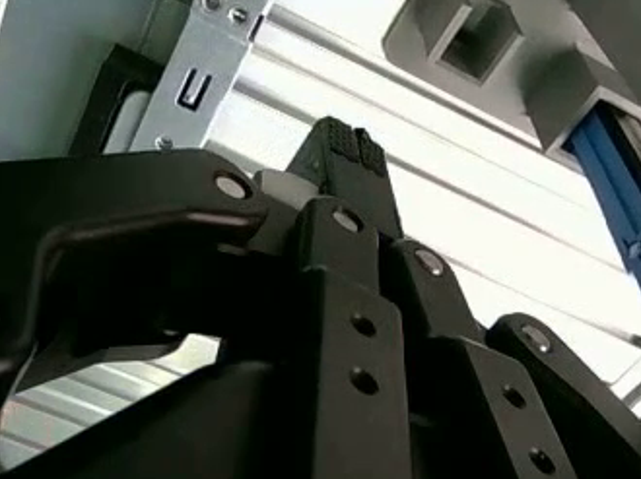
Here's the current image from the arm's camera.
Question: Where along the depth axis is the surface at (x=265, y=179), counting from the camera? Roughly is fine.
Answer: 134mm

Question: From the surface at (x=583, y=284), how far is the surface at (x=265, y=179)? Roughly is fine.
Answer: 348mm

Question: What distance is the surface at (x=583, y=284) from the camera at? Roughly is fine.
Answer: 441mm

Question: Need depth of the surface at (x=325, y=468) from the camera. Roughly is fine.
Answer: 70mm

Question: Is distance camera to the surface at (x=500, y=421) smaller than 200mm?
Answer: Yes

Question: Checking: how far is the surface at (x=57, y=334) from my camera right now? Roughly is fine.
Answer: 94mm

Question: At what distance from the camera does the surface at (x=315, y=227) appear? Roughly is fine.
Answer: 117mm

